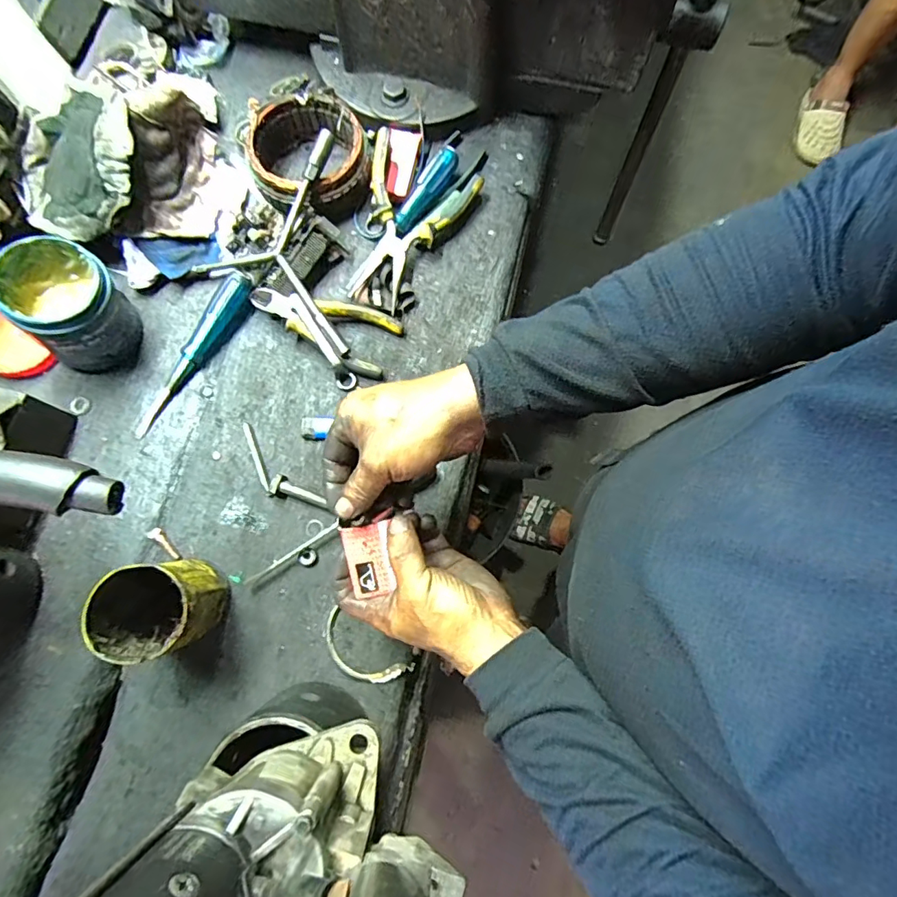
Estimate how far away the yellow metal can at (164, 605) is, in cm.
44.6
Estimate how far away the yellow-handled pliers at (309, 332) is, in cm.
54.3
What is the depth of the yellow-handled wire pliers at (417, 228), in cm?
56.6
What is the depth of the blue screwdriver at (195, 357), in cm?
53.3
